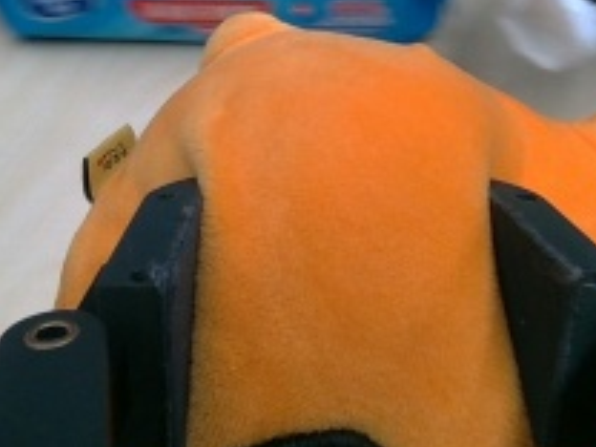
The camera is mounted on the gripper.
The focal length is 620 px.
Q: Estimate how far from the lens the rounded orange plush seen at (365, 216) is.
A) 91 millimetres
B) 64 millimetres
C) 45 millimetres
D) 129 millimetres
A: A
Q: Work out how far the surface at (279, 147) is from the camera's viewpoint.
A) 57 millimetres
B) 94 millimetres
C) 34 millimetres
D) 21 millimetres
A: B
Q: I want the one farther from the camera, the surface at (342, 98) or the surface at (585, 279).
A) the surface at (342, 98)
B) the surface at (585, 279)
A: A
